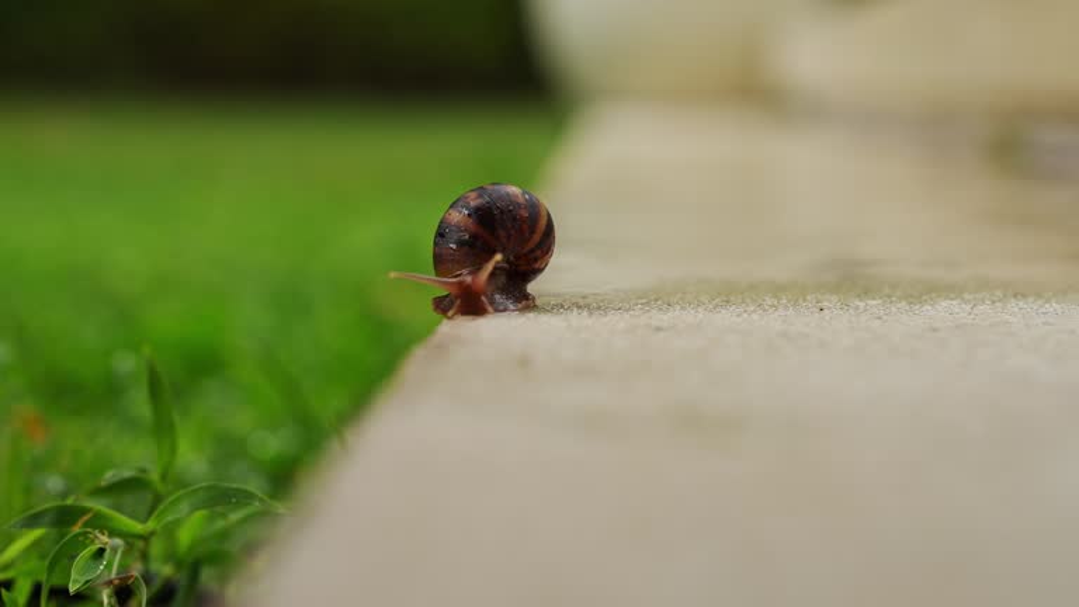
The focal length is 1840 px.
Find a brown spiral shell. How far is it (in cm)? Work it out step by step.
Pixel: (489, 252)
Opposite edges: (439, 312), (534, 194)
Size in the image = sqrt((534 - 439)^2 + (312 - 194)^2) = 151 px
Physical size ≈ 3.9 cm
Depth = focal length * physical size / size in the image = 1840 * 3.9 / 151 = 47.5 cm
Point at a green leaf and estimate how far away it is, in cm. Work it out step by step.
Pixel: (79, 519)
Opposite edges: (11, 521), (141, 523)
Size in the image = sqrt((141 - 11)^2 + (523 - 521)^2) = 130 px
Physical size ≈ 2.9 cm
Depth = focal length * physical size / size in the image = 1840 * 2.9 / 130 = 41.0 cm
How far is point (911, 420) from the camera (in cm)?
34.7
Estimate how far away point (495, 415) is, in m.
0.350
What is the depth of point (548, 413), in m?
0.350
